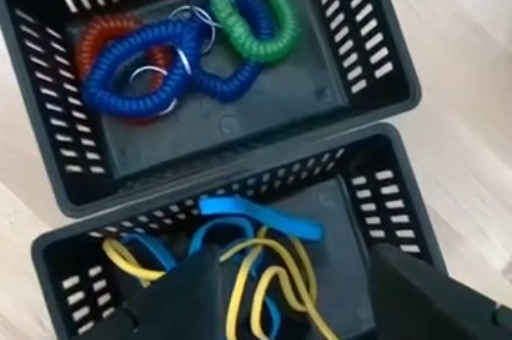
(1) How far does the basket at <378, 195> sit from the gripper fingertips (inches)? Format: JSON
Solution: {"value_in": 4.9}
